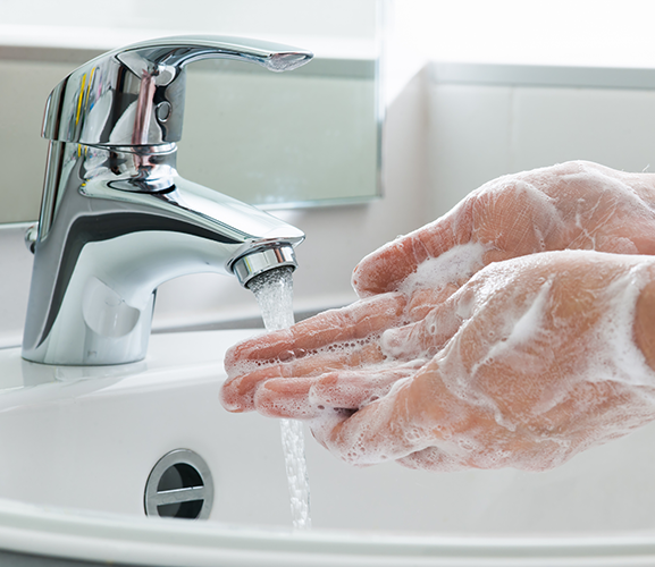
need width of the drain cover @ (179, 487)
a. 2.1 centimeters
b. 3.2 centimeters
b
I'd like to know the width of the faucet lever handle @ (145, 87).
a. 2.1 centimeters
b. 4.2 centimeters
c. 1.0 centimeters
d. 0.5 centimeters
b
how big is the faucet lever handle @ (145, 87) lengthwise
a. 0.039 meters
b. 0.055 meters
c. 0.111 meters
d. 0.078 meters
c
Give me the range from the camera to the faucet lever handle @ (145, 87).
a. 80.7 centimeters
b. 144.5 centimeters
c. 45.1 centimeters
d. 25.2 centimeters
c
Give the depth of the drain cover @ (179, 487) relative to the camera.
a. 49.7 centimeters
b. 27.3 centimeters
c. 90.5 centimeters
a
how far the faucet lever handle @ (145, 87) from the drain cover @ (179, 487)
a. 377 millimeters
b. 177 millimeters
b
